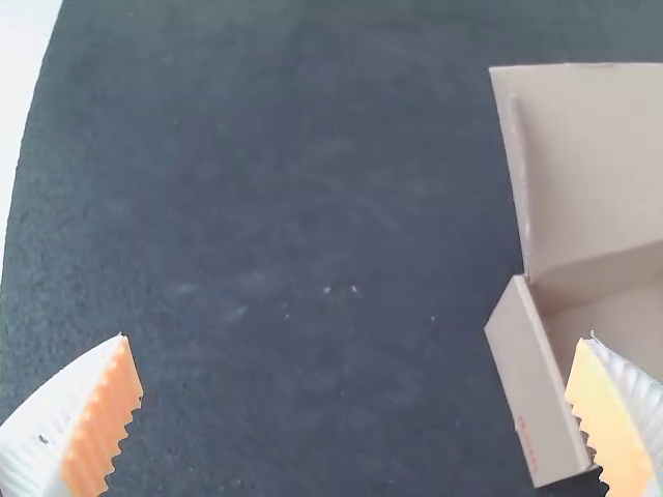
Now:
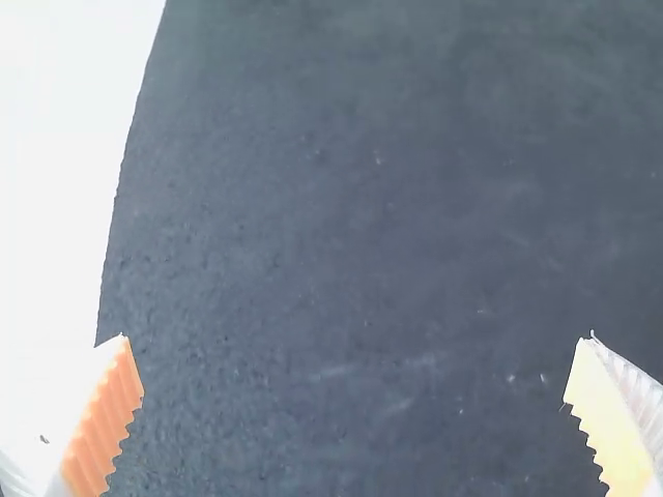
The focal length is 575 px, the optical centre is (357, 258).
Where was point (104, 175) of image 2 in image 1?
[7, 150]
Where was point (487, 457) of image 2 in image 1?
[309, 351]
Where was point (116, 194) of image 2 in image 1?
[17, 164]
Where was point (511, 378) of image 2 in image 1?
[327, 289]
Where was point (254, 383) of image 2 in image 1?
[123, 302]
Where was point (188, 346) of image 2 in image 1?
[72, 277]
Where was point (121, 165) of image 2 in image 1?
[21, 141]
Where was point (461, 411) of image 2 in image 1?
[287, 316]
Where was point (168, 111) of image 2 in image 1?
[58, 96]
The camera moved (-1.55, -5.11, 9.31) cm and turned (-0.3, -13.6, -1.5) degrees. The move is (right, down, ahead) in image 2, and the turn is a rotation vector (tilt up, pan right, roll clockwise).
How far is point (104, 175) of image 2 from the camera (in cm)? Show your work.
Match in image 1: (7, 150)
Lens distortion: too large to triangulate
Depth by eye ≈ 47.1 cm
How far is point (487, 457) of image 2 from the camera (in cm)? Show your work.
Match in image 1: (309, 351)
Lens distortion: too large to triangulate
Depth by eye ≈ 30.8 cm
